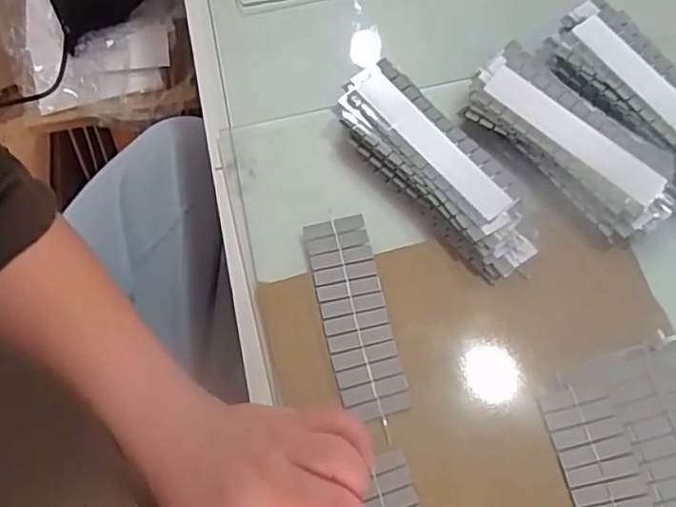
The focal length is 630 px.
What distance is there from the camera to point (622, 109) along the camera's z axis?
41.1cm

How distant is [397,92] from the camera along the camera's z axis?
1.357 ft

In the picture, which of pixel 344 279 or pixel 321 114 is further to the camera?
pixel 321 114

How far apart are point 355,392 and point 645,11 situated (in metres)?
0.395

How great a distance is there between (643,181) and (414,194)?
0.139m

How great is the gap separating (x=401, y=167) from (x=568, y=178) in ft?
0.352

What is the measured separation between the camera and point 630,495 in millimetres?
342

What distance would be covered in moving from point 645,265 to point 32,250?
1.221 feet

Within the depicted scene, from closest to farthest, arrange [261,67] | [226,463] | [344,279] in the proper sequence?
[226,463] → [344,279] → [261,67]

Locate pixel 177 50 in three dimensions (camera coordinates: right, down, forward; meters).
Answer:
(-0.191, -0.242, 0.745)

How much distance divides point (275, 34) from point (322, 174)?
0.914ft

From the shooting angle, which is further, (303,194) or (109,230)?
(109,230)

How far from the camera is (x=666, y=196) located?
38.7cm

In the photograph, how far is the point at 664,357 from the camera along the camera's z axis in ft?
1.175

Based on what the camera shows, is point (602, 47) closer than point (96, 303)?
No

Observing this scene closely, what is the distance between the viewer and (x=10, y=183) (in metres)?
0.355

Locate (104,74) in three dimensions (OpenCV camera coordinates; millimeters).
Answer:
(-272, -208, 729)

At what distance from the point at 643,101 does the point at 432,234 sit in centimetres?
16.2

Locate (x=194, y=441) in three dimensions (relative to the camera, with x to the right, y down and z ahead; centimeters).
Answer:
(-7.4, 9.7, 32.4)

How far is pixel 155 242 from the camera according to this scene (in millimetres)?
536

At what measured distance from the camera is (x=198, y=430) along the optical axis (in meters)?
0.331

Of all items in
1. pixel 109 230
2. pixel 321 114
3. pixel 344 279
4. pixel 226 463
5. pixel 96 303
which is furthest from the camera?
pixel 109 230

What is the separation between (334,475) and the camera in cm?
30.9
